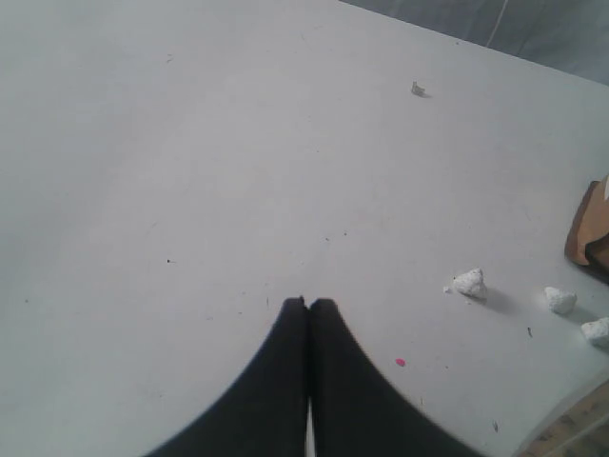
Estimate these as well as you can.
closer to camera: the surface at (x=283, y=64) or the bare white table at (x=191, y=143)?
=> the bare white table at (x=191, y=143)
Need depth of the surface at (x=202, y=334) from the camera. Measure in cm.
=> 25.9 cm
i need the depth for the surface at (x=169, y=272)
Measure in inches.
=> 11.1 in
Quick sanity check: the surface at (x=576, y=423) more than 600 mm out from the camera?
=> no
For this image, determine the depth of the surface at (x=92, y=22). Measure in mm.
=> 484 mm
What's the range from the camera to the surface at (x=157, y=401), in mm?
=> 229 mm
